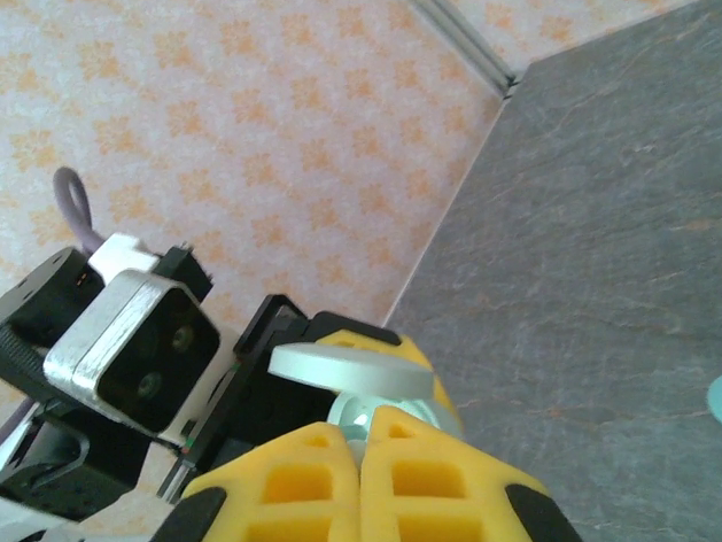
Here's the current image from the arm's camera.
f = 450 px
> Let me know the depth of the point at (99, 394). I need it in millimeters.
125
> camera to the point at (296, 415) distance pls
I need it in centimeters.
19.6
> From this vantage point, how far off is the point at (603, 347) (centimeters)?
40.5
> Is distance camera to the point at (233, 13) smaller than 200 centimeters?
Yes.
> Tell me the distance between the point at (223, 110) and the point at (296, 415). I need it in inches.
22.5
